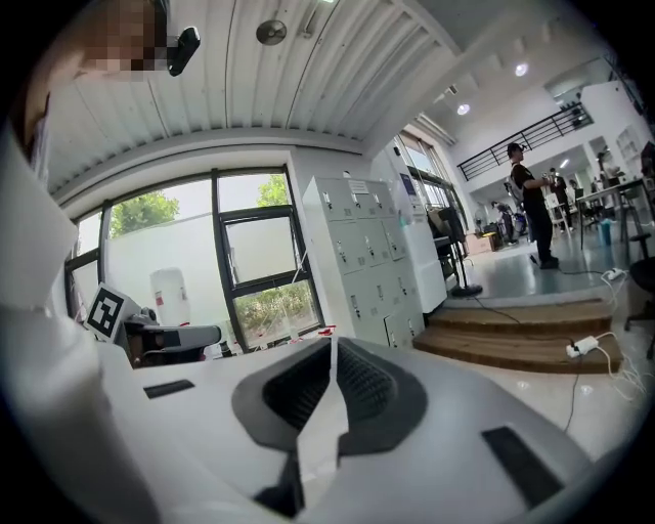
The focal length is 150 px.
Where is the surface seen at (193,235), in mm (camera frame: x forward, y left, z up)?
(1367, 1531, 303)

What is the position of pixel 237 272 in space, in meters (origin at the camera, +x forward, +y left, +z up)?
(1.557, 1.040, -0.106)

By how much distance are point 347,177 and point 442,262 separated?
1.961 meters

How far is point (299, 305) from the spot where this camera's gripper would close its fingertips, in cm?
176.7

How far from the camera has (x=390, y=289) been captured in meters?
1.397

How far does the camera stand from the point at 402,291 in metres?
1.465

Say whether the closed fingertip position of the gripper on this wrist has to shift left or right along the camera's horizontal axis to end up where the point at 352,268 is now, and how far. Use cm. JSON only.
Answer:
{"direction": "right", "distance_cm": 17.7}

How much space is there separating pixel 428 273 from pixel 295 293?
1.553 meters

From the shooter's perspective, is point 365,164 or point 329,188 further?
point 365,164

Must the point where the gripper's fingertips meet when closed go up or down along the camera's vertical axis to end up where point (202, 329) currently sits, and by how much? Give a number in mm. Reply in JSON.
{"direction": "down", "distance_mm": 37}

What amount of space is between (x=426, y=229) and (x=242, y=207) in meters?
2.301

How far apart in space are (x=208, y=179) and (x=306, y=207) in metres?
1.349

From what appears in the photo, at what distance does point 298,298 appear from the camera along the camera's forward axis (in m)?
1.778

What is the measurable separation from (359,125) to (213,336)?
277.2 cm

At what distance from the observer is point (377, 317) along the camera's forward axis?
50.56 inches

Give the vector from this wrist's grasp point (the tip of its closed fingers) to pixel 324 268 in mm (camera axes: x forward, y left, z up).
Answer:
(1330, 58, 2)

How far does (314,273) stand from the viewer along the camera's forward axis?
1.776 meters

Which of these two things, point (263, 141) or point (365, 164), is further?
point (365, 164)

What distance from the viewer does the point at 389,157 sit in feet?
8.509

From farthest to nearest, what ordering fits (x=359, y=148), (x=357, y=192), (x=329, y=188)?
1. (x=359, y=148)
2. (x=357, y=192)
3. (x=329, y=188)

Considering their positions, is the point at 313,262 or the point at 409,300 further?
the point at 313,262

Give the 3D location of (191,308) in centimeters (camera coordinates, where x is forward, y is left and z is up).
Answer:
(126.3, 147.3, -47.8)

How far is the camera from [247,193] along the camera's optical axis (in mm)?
1718

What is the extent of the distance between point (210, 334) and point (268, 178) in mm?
2207

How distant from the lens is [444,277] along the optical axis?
2.065 m

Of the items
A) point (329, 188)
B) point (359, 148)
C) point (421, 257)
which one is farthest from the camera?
point (359, 148)

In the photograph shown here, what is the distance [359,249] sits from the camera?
4.341ft
